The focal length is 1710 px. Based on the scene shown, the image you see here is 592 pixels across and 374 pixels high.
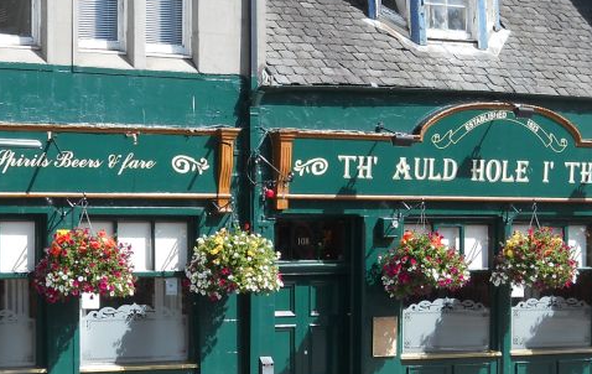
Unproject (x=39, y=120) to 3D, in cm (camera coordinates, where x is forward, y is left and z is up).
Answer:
(1722, 260, 67)

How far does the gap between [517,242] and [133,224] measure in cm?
487

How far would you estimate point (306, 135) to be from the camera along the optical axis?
741 inches

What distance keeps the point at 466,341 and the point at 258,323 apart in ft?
10.3

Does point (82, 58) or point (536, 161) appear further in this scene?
point (536, 161)

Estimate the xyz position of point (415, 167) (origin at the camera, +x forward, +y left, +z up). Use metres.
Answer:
(19.83, -1.38, 0.22)

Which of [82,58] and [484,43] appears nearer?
[82,58]

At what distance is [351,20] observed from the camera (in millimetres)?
20441

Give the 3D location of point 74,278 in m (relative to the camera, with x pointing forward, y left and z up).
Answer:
(16.83, 2.18, -0.90)

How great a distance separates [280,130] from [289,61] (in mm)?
927

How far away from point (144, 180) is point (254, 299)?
6.19 feet

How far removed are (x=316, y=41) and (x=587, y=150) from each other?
3.89m

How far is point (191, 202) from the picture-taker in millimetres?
18203

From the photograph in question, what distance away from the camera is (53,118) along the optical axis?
17.3 meters

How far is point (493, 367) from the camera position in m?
20.6

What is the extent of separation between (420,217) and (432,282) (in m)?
1.13

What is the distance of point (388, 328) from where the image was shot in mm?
19683

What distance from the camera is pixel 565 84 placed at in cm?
2128

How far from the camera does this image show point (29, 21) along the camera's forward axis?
57.3 feet

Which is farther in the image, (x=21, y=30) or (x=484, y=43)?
(x=484, y=43)

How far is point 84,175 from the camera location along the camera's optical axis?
1748 cm
